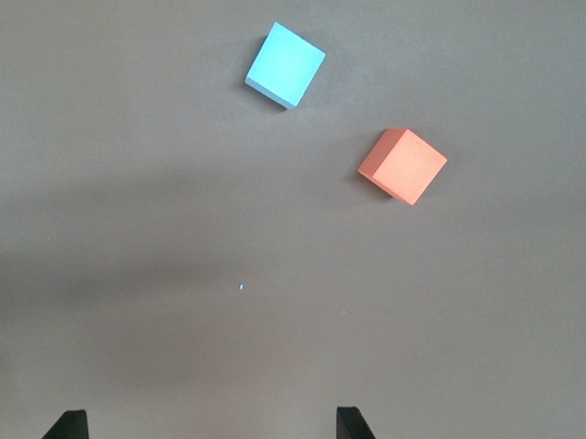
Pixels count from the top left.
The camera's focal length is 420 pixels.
Would you say the light blue cube at column 287, row 62 is wider than 3 centimetres?
[A] No
[B] Yes
B

